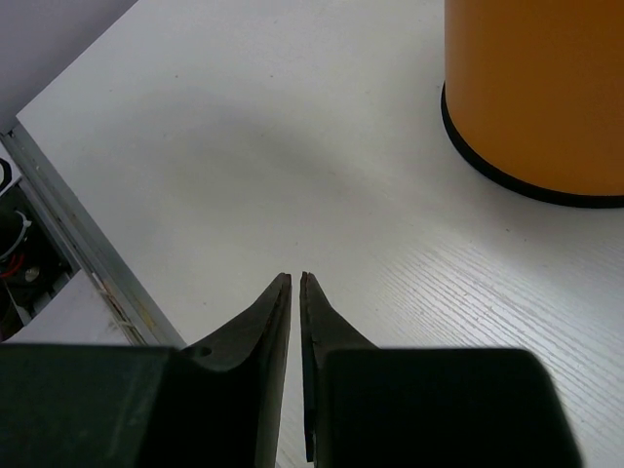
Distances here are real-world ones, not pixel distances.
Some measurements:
1. Measure the straight-line distance from pixel (494, 208) to pixel (405, 105).
14.0 centimetres
2. Say whether pixel (494, 208) sits closer to the lens than pixel (114, 211) does.
yes
3. What is the direct line distance between pixel (458, 149) and pixel (114, 211)?
38.5 centimetres
4. Determine the distance from pixel (304, 218) to pixel (562, 171).
20.7 centimetres
5. If I'm looking through this camera, how far away is pixel (405, 105)?
37.6 centimetres
6. Out of pixel (458, 149) and pixel (562, 171), which is closer in?
pixel (562, 171)
7. What distance separates pixel (304, 218) from the camera?
35.9 centimetres
8. How far into the scene is pixel (325, 229), counting from the camera?
34.7 centimetres
